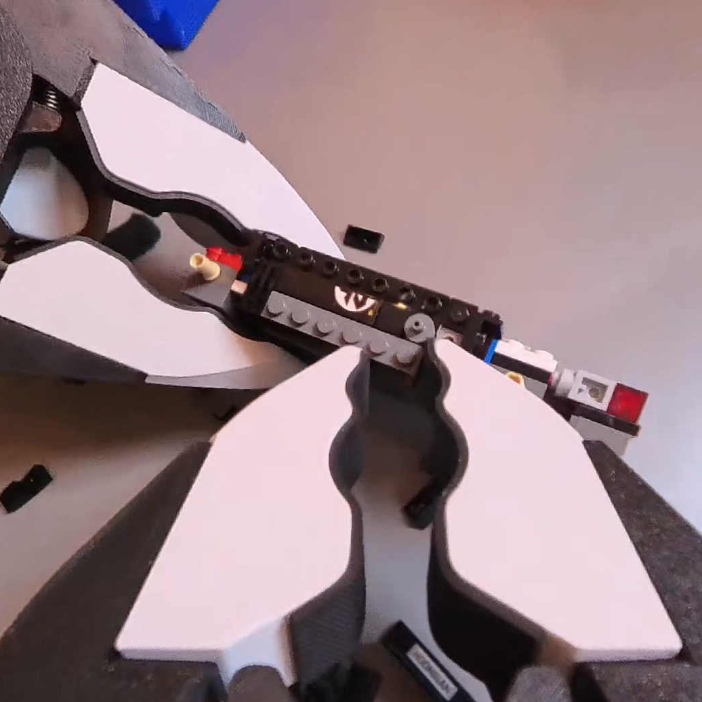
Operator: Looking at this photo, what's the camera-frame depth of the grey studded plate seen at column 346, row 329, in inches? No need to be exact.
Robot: ~6 inches.
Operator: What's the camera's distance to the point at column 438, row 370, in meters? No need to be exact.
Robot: ~0.11 meters.
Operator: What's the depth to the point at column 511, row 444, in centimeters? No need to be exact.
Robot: ~9 centimeters.
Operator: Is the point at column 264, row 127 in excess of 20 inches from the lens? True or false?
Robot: False.
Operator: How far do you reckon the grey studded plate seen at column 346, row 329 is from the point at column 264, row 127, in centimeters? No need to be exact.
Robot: ~18 centimeters.
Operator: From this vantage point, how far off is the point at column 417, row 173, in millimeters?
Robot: ~255 millimeters.
